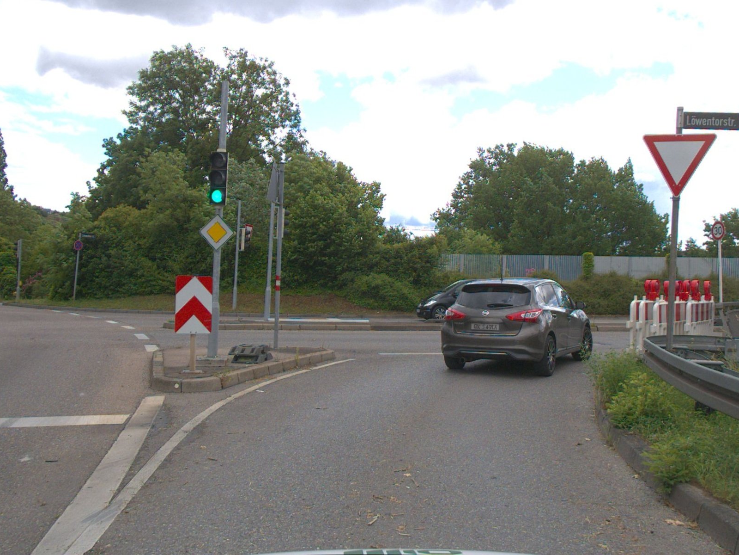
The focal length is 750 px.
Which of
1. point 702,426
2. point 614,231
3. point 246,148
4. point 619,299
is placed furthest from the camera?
point 614,231

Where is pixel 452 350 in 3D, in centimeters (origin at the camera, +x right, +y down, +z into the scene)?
(130, 108, 1171)

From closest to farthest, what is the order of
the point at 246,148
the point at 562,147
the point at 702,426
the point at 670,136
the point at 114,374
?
the point at 702,426 → the point at 670,136 → the point at 114,374 → the point at 246,148 → the point at 562,147

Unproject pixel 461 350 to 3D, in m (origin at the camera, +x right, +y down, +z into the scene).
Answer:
(1.43, 1.08, 11.65)

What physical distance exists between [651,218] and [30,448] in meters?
53.8

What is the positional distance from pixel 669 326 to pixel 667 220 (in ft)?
163

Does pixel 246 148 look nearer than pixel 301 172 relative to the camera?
No

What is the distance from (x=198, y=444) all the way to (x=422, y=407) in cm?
310

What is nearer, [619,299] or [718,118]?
[718,118]

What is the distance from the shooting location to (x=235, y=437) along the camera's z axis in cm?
706

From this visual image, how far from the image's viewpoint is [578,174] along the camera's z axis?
5716 centimetres

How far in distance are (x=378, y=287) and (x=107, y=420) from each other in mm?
24142

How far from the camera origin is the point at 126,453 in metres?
6.37

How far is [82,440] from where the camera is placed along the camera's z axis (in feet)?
22.7

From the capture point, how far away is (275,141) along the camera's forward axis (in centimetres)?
4216

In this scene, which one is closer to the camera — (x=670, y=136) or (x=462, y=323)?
(x=670, y=136)

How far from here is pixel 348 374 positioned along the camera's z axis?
1170cm

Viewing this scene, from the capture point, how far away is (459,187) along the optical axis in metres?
69.3

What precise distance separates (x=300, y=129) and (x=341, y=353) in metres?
28.4

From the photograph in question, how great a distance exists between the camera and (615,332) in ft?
71.3

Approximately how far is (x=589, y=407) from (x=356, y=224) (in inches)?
943

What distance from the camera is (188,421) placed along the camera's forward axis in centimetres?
784

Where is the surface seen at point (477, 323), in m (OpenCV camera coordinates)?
(1.68, 0.68, 11.55)
